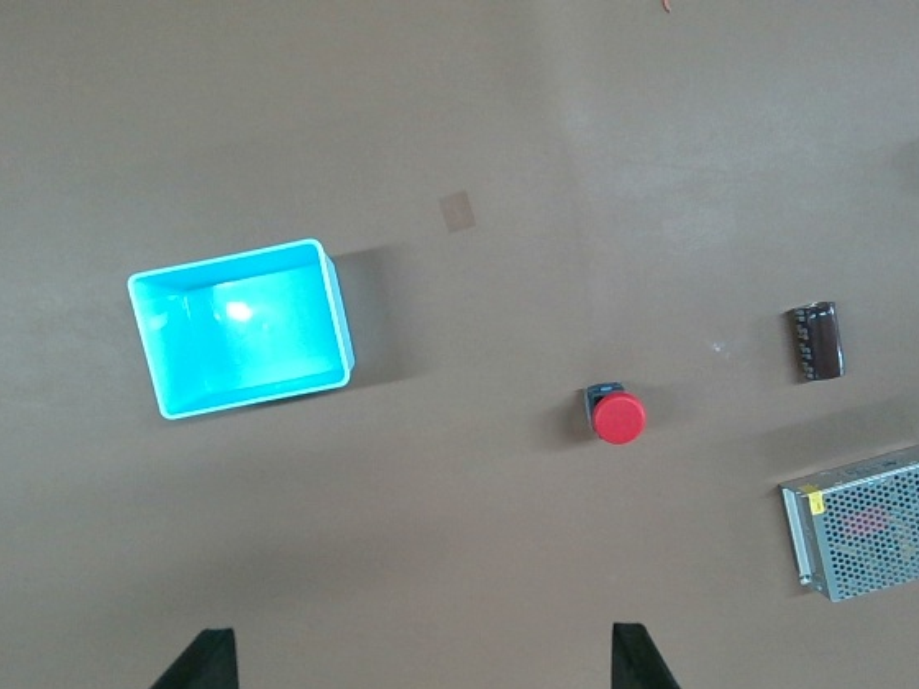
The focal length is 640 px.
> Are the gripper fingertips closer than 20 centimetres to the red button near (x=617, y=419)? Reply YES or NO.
NO
